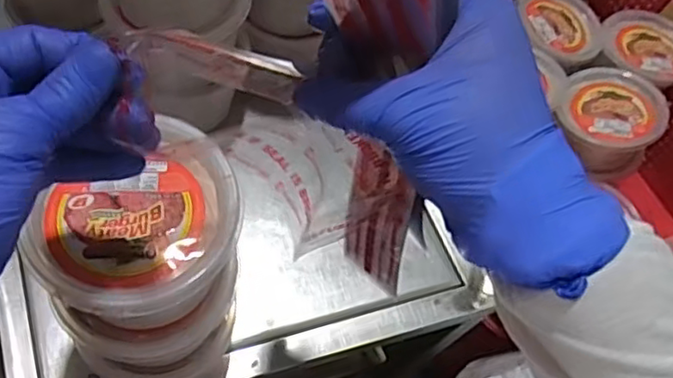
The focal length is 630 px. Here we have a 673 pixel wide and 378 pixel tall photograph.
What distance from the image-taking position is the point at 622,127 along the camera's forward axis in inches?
33.38

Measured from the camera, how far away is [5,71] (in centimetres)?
21.2

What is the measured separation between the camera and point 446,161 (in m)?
0.243

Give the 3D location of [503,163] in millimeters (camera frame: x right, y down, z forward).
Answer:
(56, -9, 238)

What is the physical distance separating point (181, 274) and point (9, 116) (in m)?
0.143

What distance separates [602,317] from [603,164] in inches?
26.40

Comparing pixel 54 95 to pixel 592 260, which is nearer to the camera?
pixel 54 95

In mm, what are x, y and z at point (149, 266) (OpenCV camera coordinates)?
(-99, 41, 317)

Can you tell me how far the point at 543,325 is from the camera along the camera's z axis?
26.4 cm

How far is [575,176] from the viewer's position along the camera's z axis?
0.247 meters

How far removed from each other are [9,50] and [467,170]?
0.173 meters

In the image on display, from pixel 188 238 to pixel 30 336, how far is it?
252 millimetres

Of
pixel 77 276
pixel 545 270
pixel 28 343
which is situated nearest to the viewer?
pixel 545 270

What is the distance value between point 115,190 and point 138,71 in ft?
0.399

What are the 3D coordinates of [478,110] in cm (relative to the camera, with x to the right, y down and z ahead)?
(4.7, -2.8, 23.9)

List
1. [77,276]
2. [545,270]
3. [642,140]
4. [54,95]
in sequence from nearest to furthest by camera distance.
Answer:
1. [54,95]
2. [545,270]
3. [77,276]
4. [642,140]

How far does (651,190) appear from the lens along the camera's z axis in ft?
3.570

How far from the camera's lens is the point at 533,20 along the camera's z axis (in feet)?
3.038

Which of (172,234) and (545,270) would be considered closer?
(545,270)

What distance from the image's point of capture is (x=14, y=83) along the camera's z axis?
0.706ft

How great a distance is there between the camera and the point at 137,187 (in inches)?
13.37

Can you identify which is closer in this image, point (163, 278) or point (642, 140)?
point (163, 278)

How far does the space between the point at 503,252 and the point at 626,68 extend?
2.489ft
